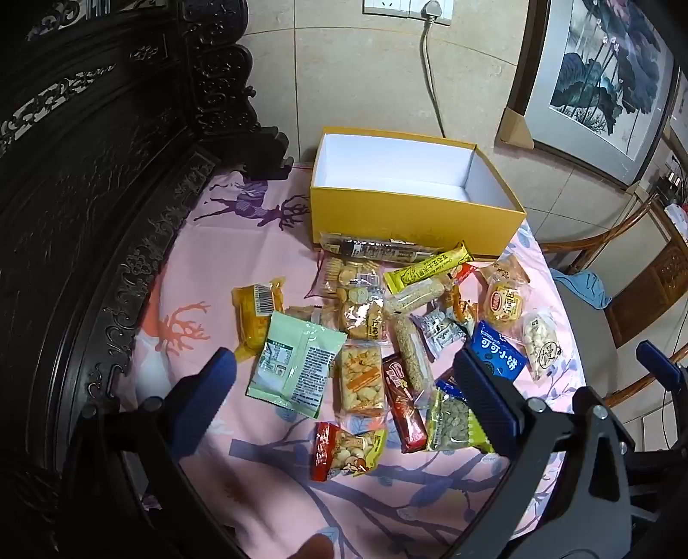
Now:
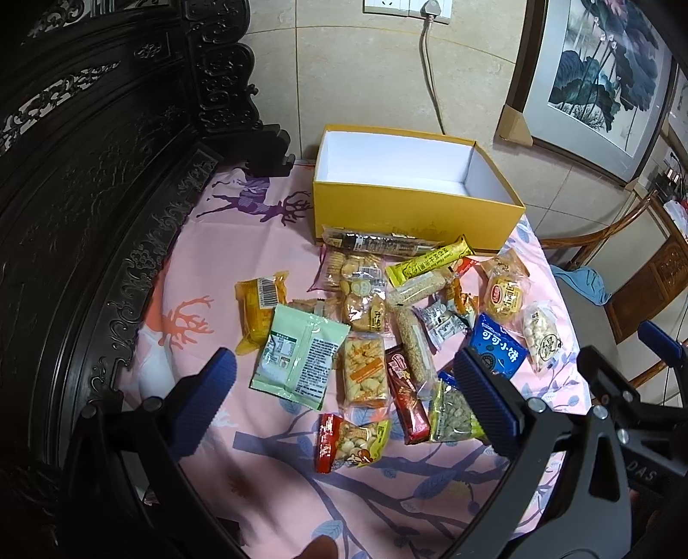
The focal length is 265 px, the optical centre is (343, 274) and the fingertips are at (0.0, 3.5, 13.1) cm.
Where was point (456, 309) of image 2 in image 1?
[455, 317]
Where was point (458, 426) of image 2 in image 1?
[455, 435]
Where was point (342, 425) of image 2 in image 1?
[338, 434]
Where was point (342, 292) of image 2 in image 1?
[339, 299]
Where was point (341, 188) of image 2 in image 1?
[338, 194]
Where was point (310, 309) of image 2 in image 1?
[307, 316]
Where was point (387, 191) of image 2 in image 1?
[385, 196]
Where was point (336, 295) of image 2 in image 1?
[334, 302]
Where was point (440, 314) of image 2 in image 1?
[438, 321]
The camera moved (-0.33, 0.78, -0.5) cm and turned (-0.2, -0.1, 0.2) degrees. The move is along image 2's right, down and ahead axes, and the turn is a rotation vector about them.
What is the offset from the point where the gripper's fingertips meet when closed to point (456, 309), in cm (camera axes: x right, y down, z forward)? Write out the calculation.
In image 1: (455, 317)
Lens distortion: small
With the camera's turn undone = (455, 317) rotated by (0.2, 0.1, -0.2) degrees = (456, 316)
Disparity in y = 316 - 309 = 7 px, too small to triangulate
Estimated depth ~ 32.1 cm
Right of the camera ~ 14.8 cm
Down from the camera ~ 4.7 cm
From the fingertips = (right, down, depth) - fingertips = (14.8, 4.7, 32.1) - (0.0, 3.5, 13.1) = (14.8, 1.2, 19.0) cm
Between the fingers? no
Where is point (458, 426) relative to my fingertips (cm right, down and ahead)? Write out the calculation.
In image 1: (455, 435)
Lens distortion: too large to triangulate
Estimated depth ~ 24.8 cm
Right of the camera ~ 13.3 cm
Down from the camera ~ 17.6 cm
From the fingertips = (right, down, depth) - fingertips = (13.3, 17.6, 24.8) - (0.0, 3.5, 13.1) = (13.3, 14.1, 11.7) cm
Between the fingers? no
